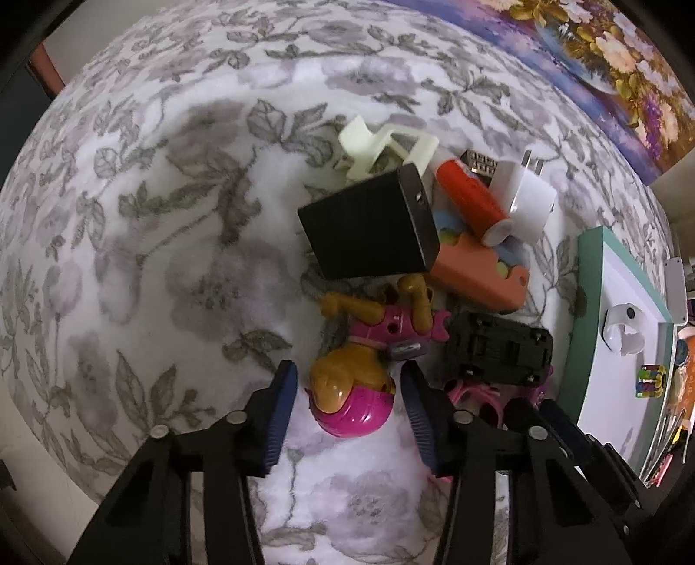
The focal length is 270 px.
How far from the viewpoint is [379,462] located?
12.9 cm

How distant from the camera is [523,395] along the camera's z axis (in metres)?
0.13

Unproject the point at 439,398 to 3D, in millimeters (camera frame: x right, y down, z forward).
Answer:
(34, 36, 89)

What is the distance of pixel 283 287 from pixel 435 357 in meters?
0.09

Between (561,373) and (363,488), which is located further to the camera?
(561,373)

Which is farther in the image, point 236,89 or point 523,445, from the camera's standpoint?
point 236,89

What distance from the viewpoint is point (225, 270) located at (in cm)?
13.3

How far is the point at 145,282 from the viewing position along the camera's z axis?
0.413ft

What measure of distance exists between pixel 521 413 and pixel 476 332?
0.06 meters

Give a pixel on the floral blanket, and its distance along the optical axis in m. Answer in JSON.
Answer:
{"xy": [143, 244], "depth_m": 0.128}

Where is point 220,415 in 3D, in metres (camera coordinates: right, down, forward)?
(-0.068, 0.063, 0.123)

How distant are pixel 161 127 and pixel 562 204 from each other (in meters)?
0.34

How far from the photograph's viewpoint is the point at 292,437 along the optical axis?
12.6cm

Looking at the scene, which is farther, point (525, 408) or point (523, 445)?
point (525, 408)

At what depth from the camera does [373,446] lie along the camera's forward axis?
130 mm

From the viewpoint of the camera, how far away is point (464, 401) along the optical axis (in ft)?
0.45

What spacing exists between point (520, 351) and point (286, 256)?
13.6 cm

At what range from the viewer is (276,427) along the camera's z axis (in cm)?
8.1
